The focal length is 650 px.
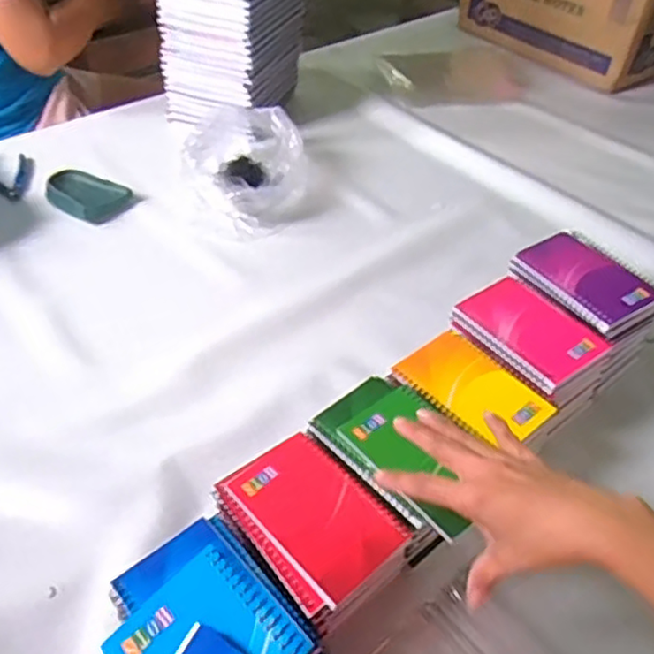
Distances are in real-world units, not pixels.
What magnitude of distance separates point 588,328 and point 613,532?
287mm

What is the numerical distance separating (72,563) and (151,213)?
0.493 metres

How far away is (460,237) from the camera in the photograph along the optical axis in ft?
2.873

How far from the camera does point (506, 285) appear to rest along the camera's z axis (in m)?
0.669

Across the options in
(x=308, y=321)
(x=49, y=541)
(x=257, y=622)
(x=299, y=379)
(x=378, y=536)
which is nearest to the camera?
(x=257, y=622)

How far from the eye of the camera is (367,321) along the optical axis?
753mm

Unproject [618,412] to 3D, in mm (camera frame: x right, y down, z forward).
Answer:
(301, 88, 667)

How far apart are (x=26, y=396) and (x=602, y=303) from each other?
584 millimetres

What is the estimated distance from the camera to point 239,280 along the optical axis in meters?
0.808

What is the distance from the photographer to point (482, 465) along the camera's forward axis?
43.7 centimetres

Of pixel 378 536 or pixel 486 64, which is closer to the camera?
pixel 378 536

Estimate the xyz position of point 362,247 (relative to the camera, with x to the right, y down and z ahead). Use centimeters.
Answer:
(4.8, -10.7, 87.3)

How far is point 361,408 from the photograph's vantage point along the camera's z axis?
1.867ft

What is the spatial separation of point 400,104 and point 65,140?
0.548 m

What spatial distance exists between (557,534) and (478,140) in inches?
29.79

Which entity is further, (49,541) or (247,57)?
(247,57)

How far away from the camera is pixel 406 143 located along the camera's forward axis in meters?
1.024

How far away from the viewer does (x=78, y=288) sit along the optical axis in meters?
0.770

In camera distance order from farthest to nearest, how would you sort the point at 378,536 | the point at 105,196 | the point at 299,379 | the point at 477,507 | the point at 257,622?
the point at 105,196 > the point at 299,379 > the point at 378,536 > the point at 477,507 > the point at 257,622

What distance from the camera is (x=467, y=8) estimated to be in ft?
4.295

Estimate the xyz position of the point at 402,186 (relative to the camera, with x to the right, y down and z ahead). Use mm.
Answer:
(112, -207, 954)

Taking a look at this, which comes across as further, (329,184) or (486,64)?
(486,64)

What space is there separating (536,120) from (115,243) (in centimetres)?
71.0
